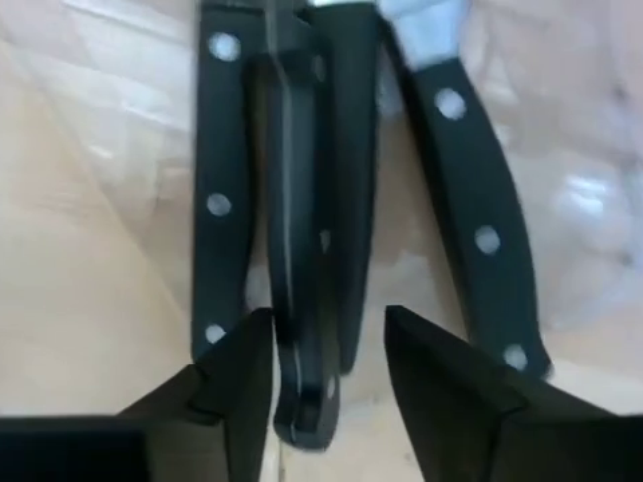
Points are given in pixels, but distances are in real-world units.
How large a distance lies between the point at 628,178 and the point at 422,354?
0.307 ft

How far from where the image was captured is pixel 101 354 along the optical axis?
146 millimetres

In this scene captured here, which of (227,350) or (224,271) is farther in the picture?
(224,271)

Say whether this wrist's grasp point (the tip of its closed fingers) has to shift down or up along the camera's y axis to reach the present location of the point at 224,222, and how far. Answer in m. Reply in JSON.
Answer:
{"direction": "up", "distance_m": 0.025}

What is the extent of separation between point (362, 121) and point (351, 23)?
2.2 cm

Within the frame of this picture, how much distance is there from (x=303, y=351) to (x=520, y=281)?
0.060m

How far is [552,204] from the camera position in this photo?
132 mm

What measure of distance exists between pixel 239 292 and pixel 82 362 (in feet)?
0.242

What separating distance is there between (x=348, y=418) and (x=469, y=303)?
0.227 feet

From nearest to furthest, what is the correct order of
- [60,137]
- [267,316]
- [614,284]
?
[267,316] < [60,137] < [614,284]

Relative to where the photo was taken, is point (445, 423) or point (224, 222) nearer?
point (445, 423)

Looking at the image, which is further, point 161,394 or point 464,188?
point 464,188

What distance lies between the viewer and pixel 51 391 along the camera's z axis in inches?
5.92

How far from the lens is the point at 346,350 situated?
122 mm

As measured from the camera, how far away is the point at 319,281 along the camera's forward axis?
4.04 inches

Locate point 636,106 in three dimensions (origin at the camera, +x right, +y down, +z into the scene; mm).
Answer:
(86, -37, 126)

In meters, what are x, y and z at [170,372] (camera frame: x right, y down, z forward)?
(-0.054, 0.047, 0.149)

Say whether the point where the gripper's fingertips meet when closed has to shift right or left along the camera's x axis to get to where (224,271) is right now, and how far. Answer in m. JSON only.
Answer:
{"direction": "left", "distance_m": 0.028}

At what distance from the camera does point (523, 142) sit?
0.126 metres

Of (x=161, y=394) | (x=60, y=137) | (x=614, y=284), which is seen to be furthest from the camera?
(x=614, y=284)

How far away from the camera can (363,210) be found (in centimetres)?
11.0

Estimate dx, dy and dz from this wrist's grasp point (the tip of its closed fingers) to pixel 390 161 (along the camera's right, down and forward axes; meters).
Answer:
(0.018, -0.042, 0.012)

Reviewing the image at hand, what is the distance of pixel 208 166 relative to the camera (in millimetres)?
111

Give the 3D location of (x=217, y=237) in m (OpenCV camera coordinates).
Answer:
(-0.028, -0.001, 0.116)

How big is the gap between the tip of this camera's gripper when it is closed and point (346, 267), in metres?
0.015

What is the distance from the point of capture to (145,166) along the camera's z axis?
125 mm

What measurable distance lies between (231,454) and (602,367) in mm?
143
